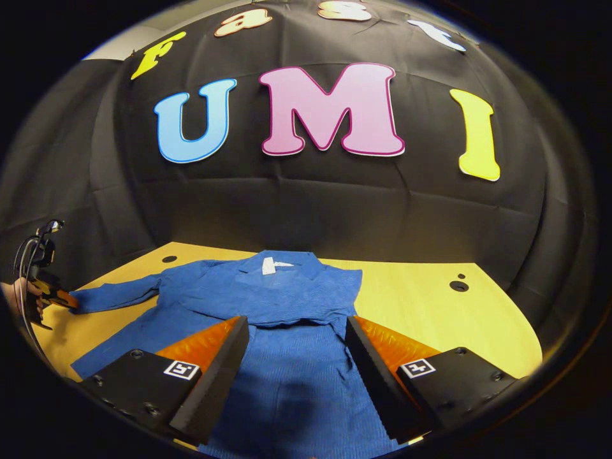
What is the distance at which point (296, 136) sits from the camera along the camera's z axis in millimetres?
455

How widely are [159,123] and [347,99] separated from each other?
0.584m

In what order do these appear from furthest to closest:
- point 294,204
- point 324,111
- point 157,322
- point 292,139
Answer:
point 294,204
point 292,139
point 324,111
point 157,322

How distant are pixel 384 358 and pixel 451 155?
20.96 inches

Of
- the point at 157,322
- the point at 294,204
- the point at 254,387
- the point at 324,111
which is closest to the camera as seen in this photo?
the point at 254,387

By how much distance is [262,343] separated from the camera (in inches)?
10.31

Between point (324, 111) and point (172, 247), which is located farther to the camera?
point (172, 247)

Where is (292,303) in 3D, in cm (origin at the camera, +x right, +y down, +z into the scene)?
(-2.2, 15.1, 34.6)

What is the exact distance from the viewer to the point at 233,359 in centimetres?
9.3

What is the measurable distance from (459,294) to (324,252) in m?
0.397

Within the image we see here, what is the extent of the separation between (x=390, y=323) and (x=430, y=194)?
362 mm

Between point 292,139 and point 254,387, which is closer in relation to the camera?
point 254,387

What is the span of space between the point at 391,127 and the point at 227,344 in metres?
0.522

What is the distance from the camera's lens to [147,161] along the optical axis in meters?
0.539

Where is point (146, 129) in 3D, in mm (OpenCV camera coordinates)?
(-552, -414, 469)

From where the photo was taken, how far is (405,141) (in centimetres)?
40.2

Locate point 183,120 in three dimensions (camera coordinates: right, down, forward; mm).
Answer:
(-374, -392, 466)

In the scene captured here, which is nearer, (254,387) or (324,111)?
(254,387)

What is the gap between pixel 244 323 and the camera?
13.0cm

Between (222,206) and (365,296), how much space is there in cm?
49.3

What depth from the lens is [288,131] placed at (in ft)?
1.480

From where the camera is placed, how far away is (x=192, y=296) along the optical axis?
0.352m

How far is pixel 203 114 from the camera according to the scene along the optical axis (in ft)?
1.511
